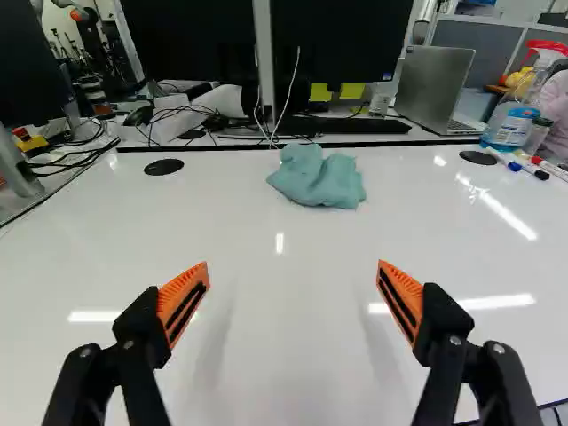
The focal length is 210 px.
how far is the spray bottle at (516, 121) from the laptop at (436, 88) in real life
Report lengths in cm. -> ~23.9 cm
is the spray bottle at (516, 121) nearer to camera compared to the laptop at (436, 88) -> yes
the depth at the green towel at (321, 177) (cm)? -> ~43.0 cm
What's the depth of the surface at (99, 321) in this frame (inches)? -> ~8.7 in
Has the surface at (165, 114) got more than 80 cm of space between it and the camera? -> no
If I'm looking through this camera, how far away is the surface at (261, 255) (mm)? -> ~300 mm
